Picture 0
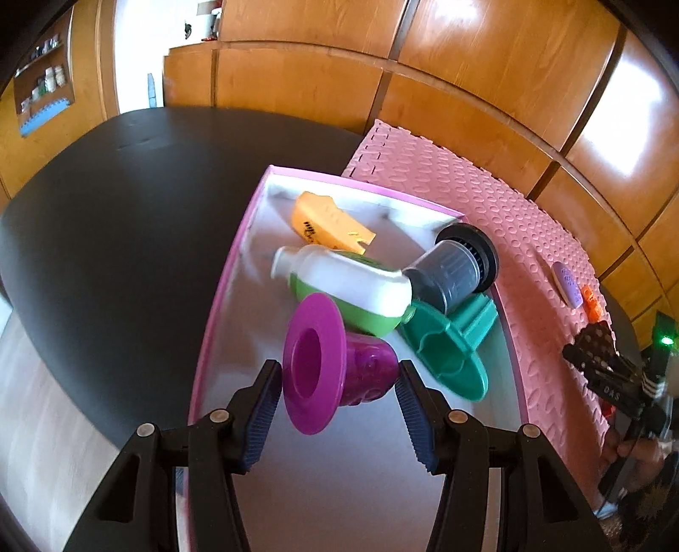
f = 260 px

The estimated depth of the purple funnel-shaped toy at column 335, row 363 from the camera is 9.0 centimeters.
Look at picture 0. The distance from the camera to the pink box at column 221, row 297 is 12.8 centimeters.
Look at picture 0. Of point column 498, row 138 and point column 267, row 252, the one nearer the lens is point column 267, row 252.
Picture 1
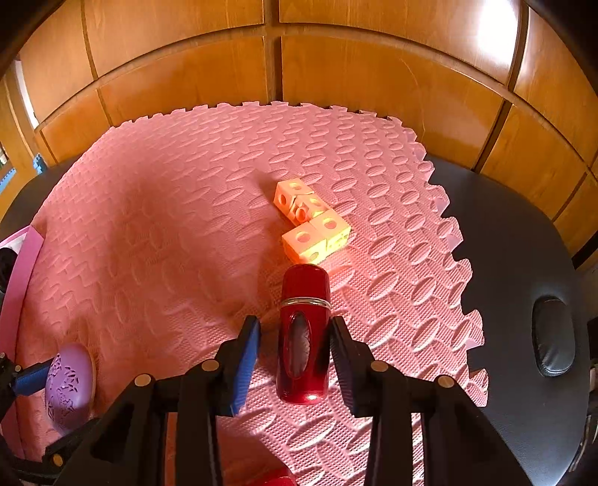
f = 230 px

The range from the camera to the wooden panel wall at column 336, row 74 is 24.9 centimeters.
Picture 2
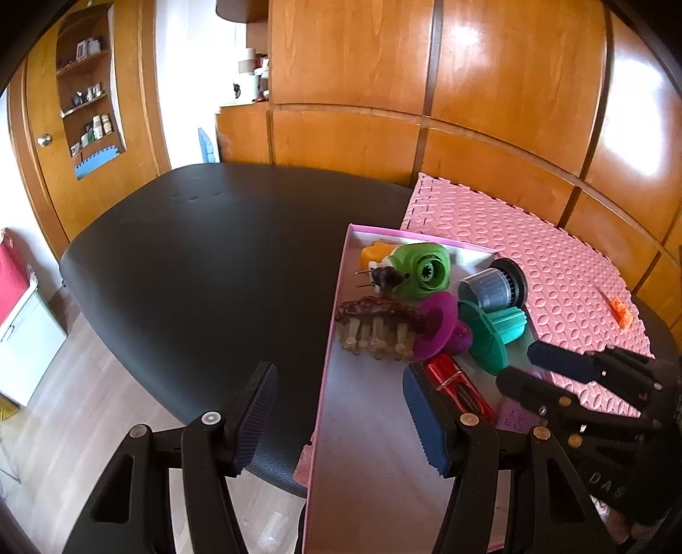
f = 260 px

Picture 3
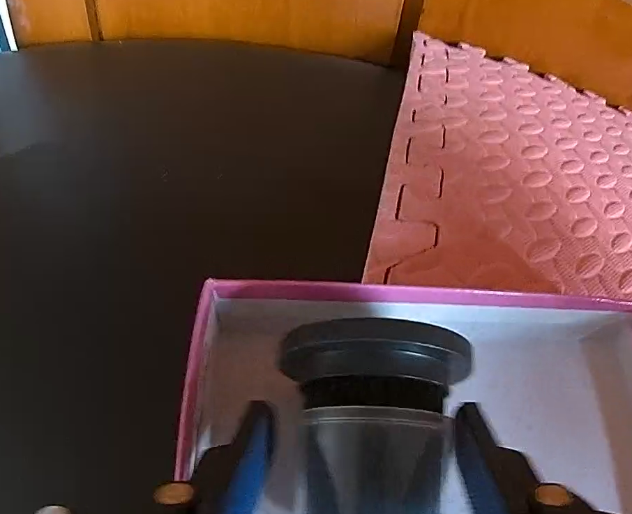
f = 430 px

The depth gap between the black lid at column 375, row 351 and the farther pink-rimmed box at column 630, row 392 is 4.7 centimeters.
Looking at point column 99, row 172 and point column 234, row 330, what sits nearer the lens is point column 234, row 330.
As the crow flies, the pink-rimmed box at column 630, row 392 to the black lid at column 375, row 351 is 14.1 centimeters.
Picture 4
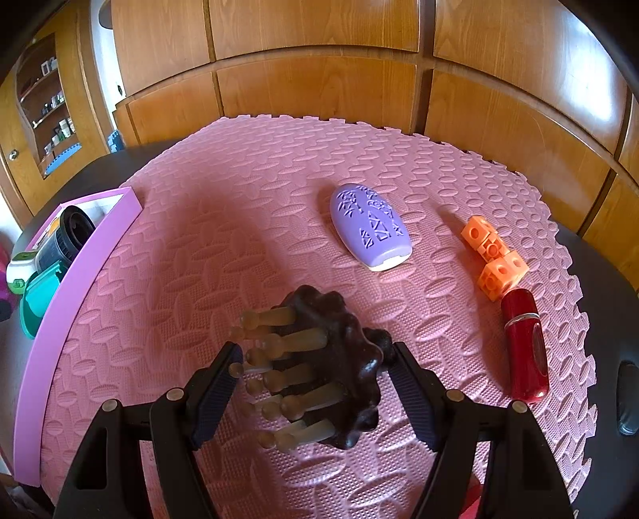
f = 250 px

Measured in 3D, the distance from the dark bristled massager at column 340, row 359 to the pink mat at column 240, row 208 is 16.6 centimeters.
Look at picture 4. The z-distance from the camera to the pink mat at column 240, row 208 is 19.7 centimeters.
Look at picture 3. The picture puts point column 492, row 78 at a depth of 32.8 centimeters.
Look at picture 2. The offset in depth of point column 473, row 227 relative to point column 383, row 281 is 17.2 centimeters.
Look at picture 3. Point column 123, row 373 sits 18.4 centimeters from the camera.
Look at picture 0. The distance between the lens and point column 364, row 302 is 11.7 centimeters.
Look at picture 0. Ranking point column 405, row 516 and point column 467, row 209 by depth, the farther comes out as point column 467, row 209.
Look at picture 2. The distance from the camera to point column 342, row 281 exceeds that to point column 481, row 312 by 3.9 centimeters.
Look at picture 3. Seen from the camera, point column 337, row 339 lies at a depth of 10.6 centimeters.
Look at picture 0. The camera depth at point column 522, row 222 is 34.4 centimeters.
